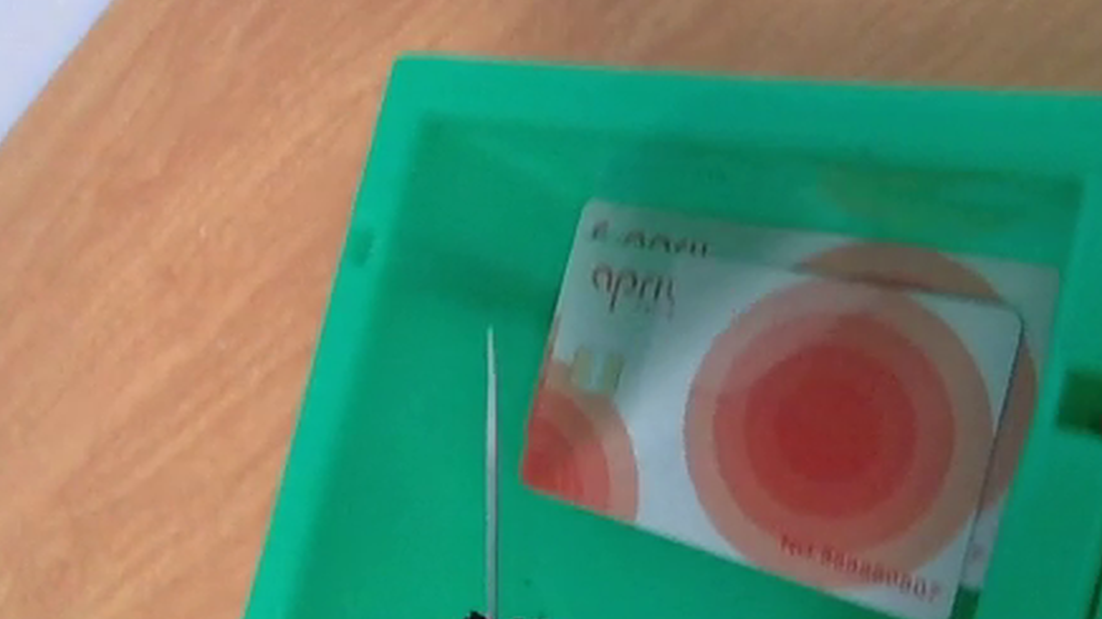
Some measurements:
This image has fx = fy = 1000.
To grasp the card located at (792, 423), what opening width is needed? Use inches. approx. 2.1 in
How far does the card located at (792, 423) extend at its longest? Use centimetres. approx. 8.4 cm
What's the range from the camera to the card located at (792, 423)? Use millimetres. approx. 179 mm
